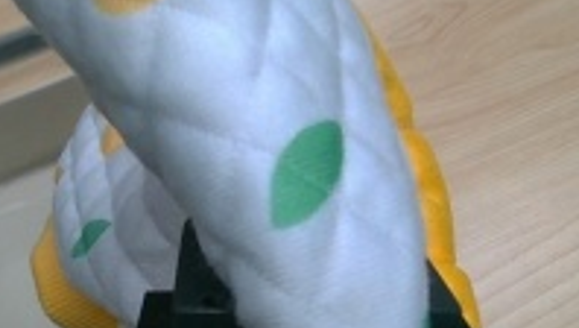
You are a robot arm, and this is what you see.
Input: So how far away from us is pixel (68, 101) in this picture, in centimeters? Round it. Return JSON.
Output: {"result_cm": 31}
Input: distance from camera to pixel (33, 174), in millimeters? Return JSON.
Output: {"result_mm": 327}
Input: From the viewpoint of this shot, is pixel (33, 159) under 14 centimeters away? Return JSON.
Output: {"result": false}
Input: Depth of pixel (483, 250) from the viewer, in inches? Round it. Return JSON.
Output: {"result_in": 13}
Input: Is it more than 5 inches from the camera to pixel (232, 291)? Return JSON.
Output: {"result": false}
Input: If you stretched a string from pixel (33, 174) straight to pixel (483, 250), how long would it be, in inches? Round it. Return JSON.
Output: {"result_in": 9}
